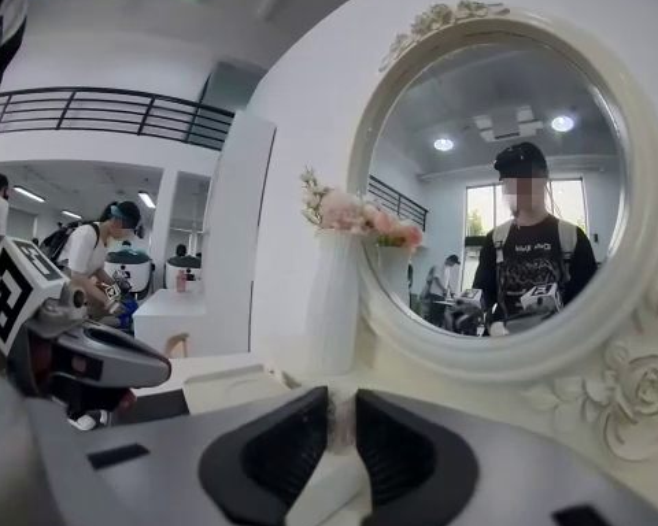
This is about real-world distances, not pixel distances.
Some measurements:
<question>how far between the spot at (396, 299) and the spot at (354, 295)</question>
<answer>About 8.6 centimeters.</answer>
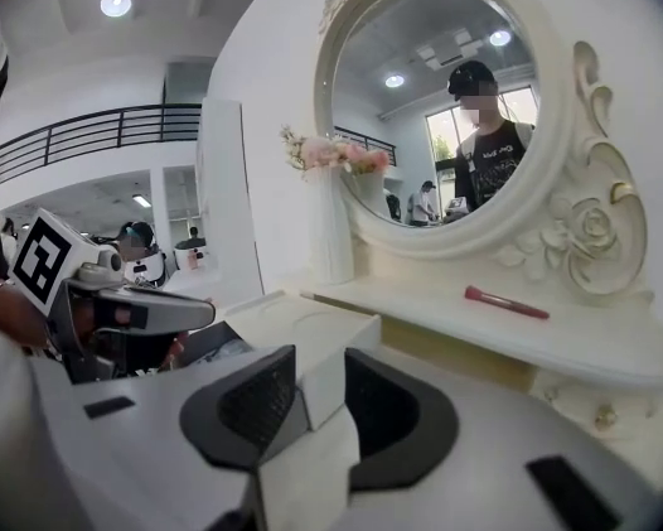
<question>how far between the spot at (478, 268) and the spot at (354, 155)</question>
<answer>About 29.0 centimeters.</answer>
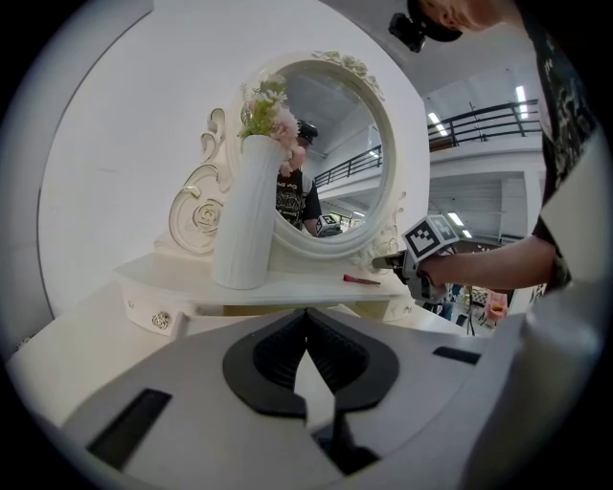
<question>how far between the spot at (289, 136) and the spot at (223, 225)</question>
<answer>About 17.4 centimeters.</answer>
